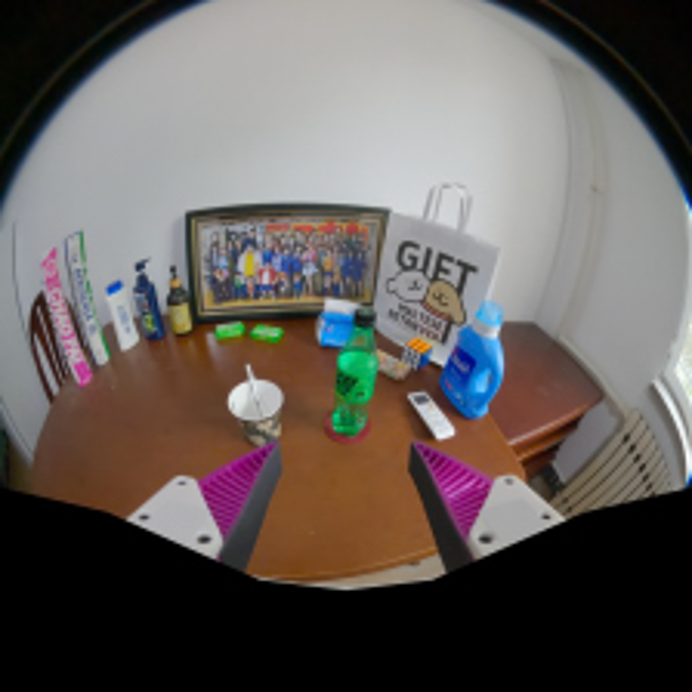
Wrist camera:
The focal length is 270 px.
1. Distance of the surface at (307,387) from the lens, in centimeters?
That's 59.2cm.
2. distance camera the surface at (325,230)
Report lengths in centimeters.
75.5cm.
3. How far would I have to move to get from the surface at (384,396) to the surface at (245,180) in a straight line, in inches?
My estimate is 27.8in.
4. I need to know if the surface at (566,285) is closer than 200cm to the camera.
yes
